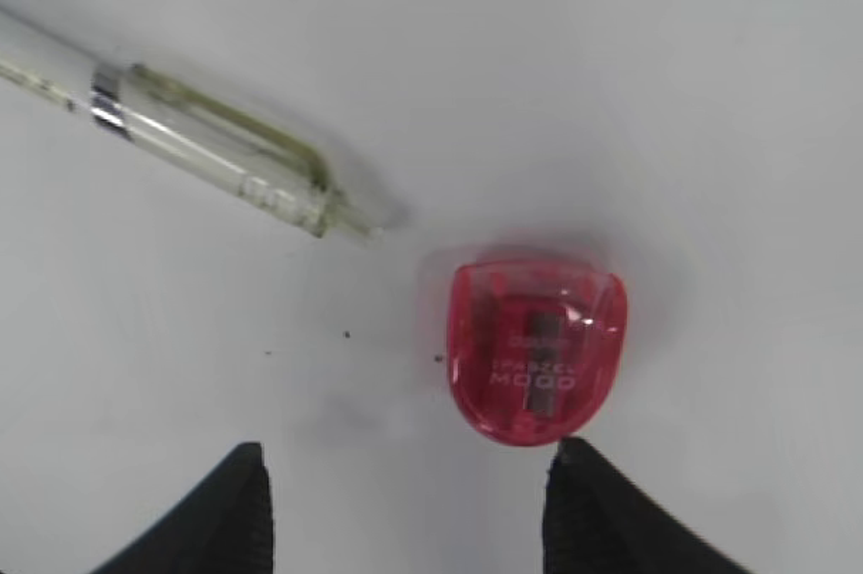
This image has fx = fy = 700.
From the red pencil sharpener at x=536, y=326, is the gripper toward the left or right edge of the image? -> left
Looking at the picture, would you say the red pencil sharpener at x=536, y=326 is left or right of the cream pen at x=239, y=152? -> right
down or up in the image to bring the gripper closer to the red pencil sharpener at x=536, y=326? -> up
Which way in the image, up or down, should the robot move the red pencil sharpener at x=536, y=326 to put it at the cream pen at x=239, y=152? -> up
